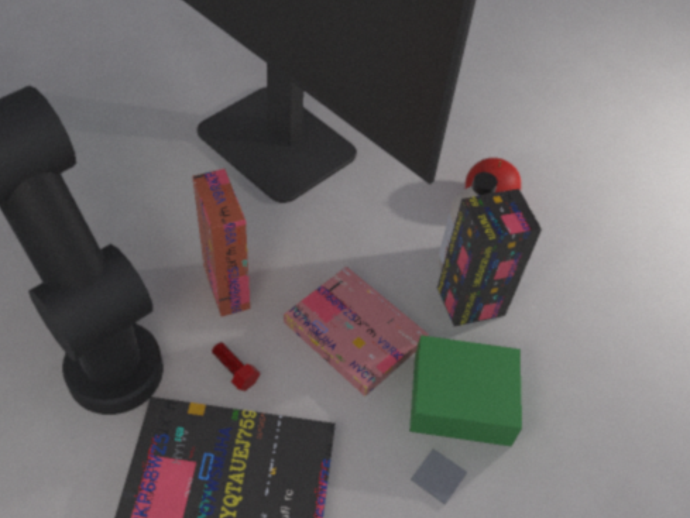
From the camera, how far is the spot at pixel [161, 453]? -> 86.9 centimetres
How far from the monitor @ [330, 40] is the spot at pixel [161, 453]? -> 54.1 centimetres
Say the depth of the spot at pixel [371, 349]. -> 97.5 centimetres
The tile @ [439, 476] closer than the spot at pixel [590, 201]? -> yes
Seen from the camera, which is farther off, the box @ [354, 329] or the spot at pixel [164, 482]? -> the box @ [354, 329]
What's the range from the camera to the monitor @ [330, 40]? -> 97.2 centimetres
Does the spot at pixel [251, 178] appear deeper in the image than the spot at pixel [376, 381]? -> yes
